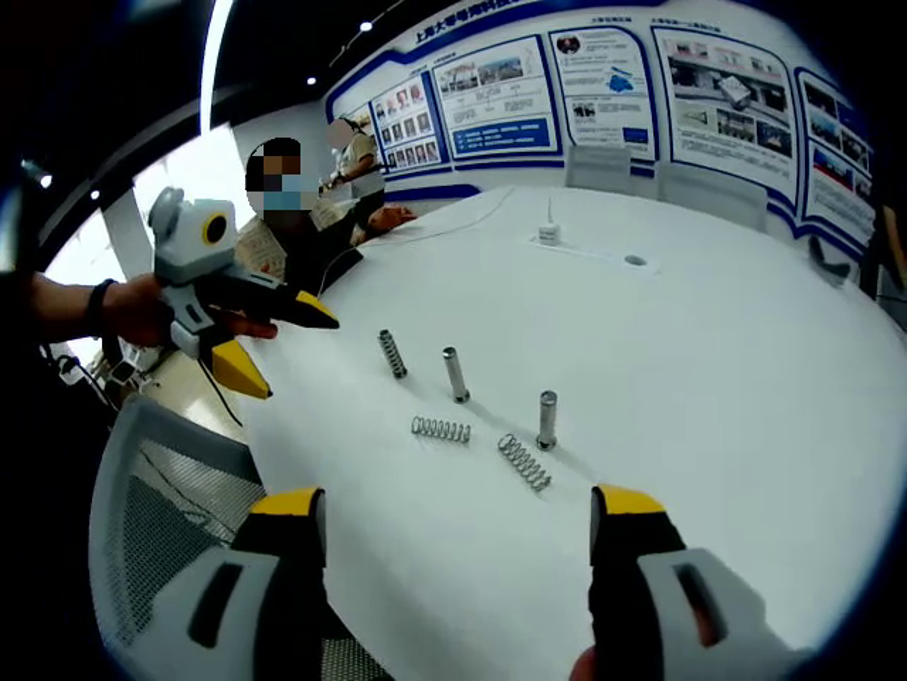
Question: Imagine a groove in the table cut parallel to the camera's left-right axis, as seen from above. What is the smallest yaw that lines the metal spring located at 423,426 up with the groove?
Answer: 18 deg

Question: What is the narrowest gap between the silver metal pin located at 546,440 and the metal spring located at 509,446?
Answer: 1 centimetre

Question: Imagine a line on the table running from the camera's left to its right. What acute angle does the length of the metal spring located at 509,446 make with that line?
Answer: 62 deg

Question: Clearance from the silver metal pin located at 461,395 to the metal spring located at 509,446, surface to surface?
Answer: 6 centimetres

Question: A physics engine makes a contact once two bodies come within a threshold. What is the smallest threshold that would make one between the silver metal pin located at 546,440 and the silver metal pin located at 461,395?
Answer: 8 centimetres

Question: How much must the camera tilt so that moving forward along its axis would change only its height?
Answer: 54 deg

